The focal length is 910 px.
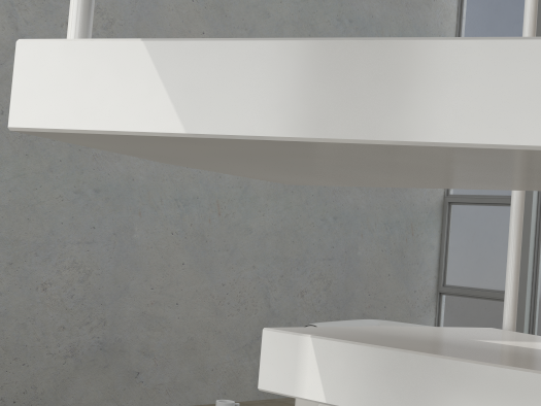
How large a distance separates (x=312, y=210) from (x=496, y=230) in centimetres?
169

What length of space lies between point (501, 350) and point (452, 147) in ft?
1.27

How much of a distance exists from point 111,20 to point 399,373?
5.00m

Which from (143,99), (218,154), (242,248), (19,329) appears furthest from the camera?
(242,248)

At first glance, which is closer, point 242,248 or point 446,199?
point 242,248

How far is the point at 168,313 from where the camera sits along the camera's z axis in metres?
5.83

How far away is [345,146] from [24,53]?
22cm

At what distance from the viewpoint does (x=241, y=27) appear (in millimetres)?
6182

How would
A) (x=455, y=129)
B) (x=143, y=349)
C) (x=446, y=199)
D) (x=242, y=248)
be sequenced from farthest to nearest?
(x=446, y=199) → (x=242, y=248) → (x=143, y=349) → (x=455, y=129)

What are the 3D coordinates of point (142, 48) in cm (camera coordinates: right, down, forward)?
(-8, -9, 56)

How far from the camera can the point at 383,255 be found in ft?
23.7

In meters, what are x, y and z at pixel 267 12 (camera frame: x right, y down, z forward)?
(-0.02, -1.32, 6.33)

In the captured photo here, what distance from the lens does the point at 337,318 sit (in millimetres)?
6875

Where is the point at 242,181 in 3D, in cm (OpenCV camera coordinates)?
(-19, -14, 622)

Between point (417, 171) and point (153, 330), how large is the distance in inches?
206

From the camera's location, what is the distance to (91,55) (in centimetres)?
58

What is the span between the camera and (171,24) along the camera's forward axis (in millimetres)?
5797

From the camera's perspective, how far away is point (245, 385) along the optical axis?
6276 millimetres

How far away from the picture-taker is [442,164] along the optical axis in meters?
0.58

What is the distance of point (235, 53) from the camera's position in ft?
1.77

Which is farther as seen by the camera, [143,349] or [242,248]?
[242,248]

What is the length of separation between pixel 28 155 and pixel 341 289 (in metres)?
2.72

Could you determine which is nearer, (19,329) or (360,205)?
(19,329)
